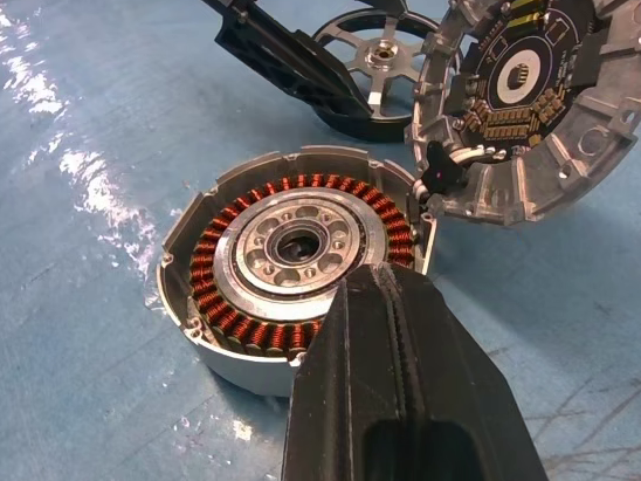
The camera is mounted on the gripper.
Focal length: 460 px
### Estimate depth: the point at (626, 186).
0.197 m

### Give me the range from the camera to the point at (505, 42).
0.148 m

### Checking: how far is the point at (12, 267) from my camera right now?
0.218 m

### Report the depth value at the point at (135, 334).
0.183 m

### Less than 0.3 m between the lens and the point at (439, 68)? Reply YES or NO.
YES

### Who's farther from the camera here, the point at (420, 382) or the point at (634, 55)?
the point at (634, 55)

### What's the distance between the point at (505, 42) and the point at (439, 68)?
0.029 m

